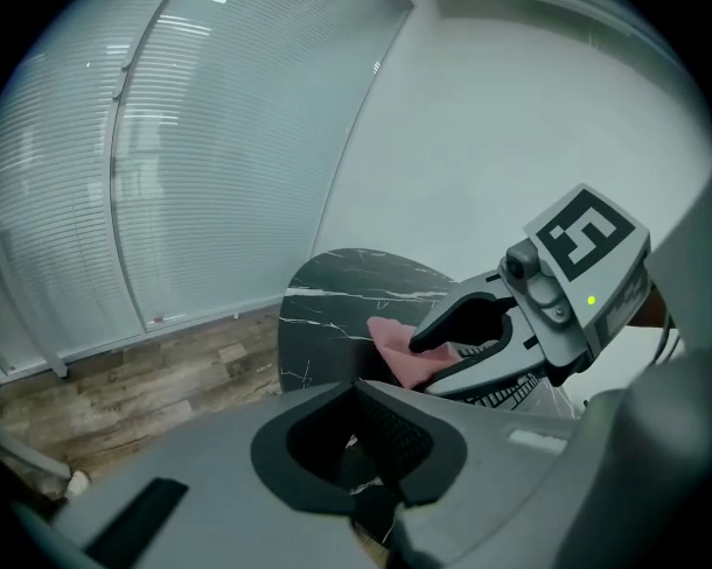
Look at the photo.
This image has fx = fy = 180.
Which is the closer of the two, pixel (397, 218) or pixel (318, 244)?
pixel (397, 218)

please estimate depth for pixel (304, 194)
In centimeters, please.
92.0 cm

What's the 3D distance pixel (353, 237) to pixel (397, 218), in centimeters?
29.3 cm

